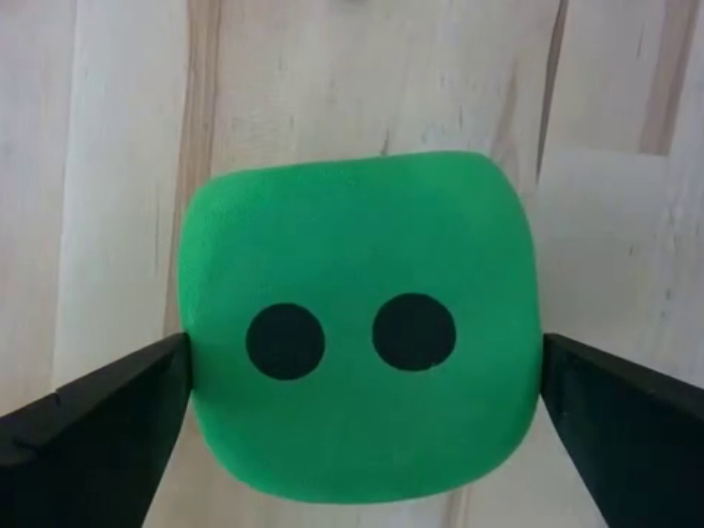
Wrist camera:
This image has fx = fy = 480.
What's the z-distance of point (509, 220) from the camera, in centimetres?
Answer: It's about 11 cm away.
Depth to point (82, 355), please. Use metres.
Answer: The depth is 0.18 m.
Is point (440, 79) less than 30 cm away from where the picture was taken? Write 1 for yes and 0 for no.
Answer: 1
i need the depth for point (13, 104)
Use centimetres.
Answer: Its depth is about 17 cm.
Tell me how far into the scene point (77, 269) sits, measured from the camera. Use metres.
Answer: Point (77, 269) sits about 0.18 m away.
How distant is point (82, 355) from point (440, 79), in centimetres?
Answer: The distance is about 17 cm.
